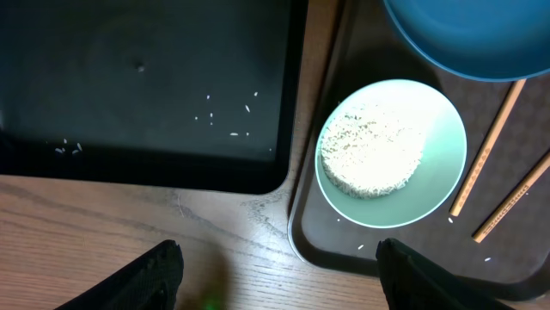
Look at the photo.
distance camera pixel <385, 59>
Give it in millimeters. A rough figure will do.
=> 242 millimeters.
Work out how far pixel <14, 41> is from the camera's viewpoint. Give it in millimeters. A rough figure will do.
=> 230 millimeters.
How far off is pixel <232, 113> from whoever took this picture in millimeters? A rough figure will do.
=> 250 millimeters.
depth from camera for pixel <51, 69>
Give it in millimeters. A rough figure will do.
=> 236 millimeters.
Where along the depth axis is pixel <381, 96>, counting from the camera in millimeters? A rough figure will do.
=> 238 millimeters.
